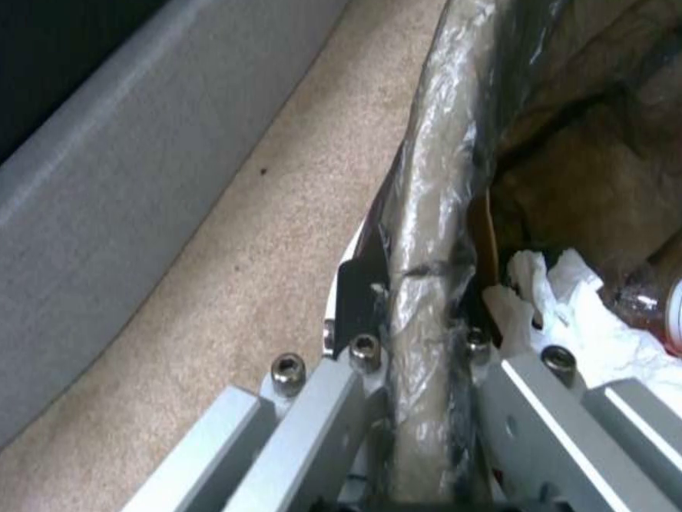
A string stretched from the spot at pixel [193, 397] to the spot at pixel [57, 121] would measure 23.1cm.
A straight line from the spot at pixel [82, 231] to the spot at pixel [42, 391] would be 15.8cm long.
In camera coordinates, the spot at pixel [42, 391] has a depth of 41.1cm.
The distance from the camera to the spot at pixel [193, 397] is 39.0cm.
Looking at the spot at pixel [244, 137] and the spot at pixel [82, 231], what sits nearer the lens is the spot at pixel [82, 231].
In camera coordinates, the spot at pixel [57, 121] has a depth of 33.4cm.
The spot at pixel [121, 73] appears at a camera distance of 35.1cm.
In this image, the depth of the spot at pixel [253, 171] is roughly 50.7cm.
